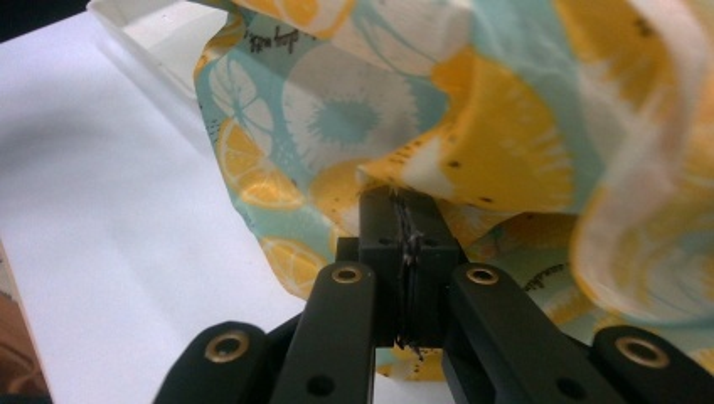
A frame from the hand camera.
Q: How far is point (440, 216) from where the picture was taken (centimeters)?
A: 8.9 centimeters
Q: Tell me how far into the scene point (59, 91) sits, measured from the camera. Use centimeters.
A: 38.3 centimeters
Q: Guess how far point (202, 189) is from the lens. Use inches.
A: 10.4 inches
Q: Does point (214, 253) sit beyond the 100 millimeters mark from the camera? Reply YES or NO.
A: YES
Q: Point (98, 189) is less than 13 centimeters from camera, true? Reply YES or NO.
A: NO
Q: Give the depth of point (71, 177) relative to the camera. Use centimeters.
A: 29.3 centimeters
